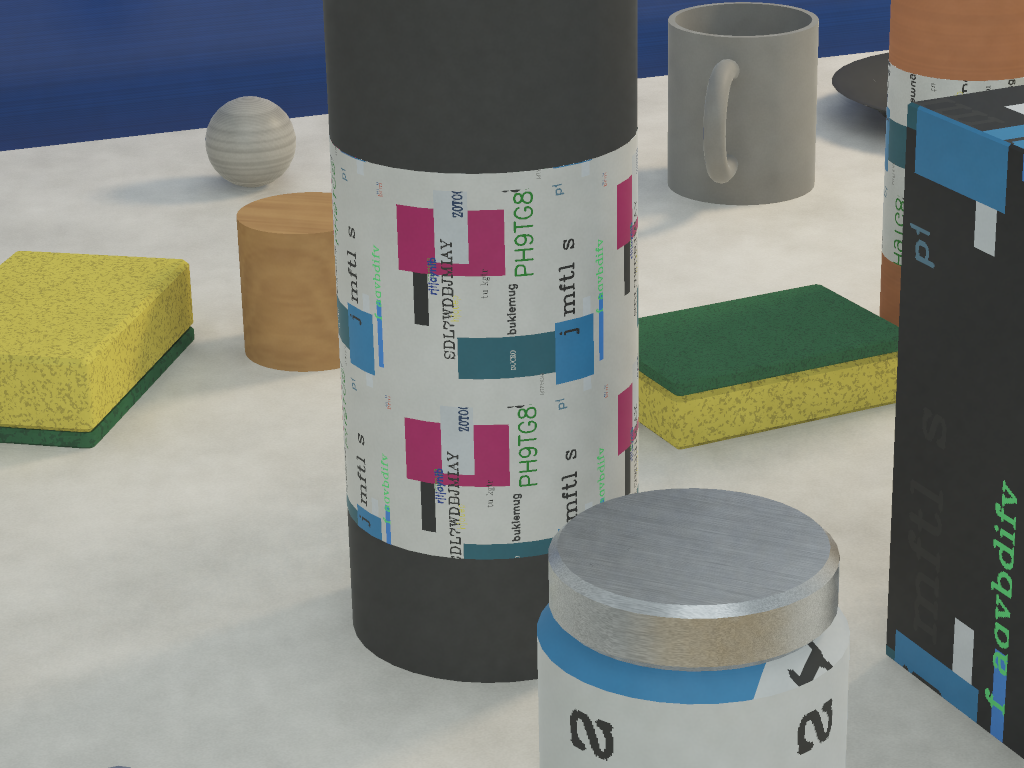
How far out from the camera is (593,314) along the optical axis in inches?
27.72

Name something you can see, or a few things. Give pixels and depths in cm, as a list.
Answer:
- sponge (85, 341): 90.7 cm

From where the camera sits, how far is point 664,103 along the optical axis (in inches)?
51.86

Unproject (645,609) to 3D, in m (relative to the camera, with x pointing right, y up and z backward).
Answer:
(0.027, -0.046, -0.507)

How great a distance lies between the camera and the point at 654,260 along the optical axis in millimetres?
1083

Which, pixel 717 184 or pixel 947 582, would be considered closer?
pixel 947 582

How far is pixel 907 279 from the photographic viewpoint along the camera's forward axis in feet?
2.29

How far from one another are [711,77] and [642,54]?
13.11 inches

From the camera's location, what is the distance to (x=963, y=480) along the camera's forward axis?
2.261 feet

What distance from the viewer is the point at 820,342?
0.91 metres

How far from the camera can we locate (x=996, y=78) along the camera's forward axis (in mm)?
908

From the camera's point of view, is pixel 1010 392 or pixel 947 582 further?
pixel 947 582

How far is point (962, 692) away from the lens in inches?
27.91

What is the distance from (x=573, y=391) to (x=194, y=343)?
32.6 cm

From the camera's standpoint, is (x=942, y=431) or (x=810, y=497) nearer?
(x=942, y=431)

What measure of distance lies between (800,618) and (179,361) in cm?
50.9

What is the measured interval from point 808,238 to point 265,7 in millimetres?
386

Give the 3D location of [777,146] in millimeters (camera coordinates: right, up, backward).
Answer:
(121, 108, -1145)
